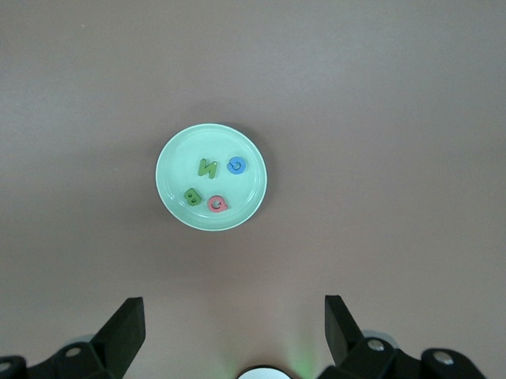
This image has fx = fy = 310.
What's the distance from my viewpoint to the mint green plate @ (213, 142)? Reply in plain English.
=> It's roughly 547 mm from the lens.
Set the gripper width for the mint green plate @ (213, 142): how wide is it? Reply in plain English.
=> I'd estimate 197 mm.
